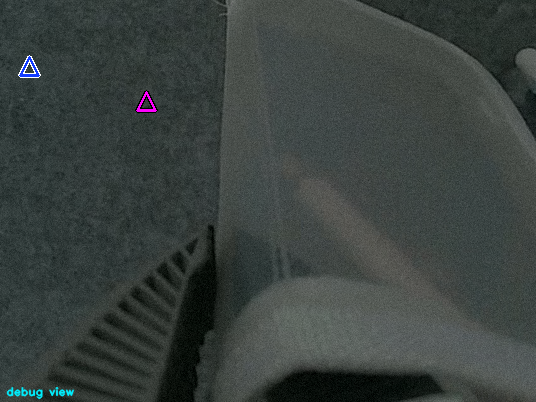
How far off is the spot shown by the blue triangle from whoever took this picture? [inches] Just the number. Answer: 9.8
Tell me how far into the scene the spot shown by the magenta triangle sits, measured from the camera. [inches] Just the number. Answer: 10.1
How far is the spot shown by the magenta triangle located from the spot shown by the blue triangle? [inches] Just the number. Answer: 2.0
